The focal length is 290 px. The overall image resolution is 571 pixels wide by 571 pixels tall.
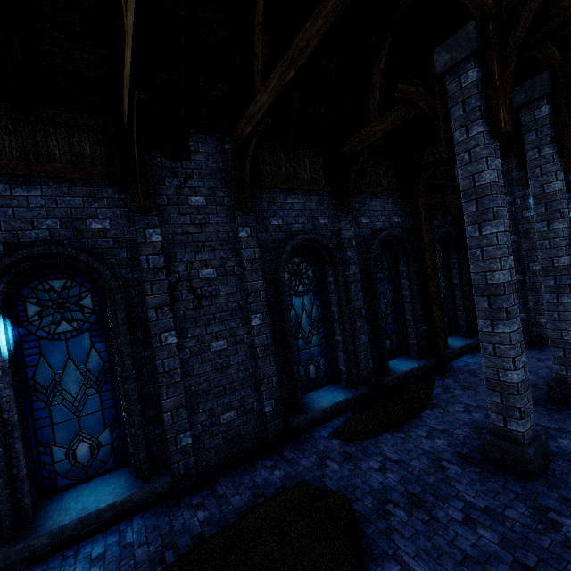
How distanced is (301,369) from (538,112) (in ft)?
26.0

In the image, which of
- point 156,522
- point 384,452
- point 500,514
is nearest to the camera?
point 500,514

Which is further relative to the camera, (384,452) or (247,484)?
(384,452)

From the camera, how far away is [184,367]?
554 centimetres

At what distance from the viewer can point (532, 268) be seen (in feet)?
34.4

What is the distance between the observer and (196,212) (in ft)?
19.1

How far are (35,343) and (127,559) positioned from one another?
3604mm

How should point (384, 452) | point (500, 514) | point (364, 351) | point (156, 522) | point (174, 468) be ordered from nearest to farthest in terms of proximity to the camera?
point (500, 514) → point (156, 522) → point (174, 468) → point (384, 452) → point (364, 351)

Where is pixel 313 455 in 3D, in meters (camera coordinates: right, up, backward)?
(0.59, -3.55, -5.97)

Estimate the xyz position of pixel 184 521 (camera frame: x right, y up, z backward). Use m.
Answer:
(-1.67, -3.90, -4.71)

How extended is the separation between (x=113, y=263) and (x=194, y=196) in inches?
79.5

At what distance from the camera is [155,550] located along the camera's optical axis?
14.0 ft

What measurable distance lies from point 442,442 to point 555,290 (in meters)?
4.22

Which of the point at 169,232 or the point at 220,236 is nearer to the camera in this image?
the point at 169,232

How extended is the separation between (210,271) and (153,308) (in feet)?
4.27

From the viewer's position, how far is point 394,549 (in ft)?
12.3

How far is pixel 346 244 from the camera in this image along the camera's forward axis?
782 centimetres

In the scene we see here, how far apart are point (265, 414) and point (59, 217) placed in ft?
17.7

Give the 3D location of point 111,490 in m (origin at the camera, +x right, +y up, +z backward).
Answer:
(-2.91, -3.42, -4.77)

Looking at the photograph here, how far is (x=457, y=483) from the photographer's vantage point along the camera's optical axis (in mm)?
4703

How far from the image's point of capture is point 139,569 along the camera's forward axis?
3979 mm

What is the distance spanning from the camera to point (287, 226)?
6.95 meters
